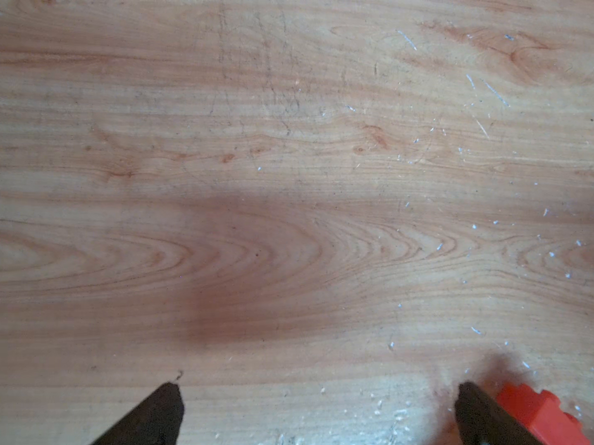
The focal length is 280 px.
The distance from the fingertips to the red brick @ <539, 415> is 13.9 centimeters.
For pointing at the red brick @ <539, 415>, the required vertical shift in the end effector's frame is down.
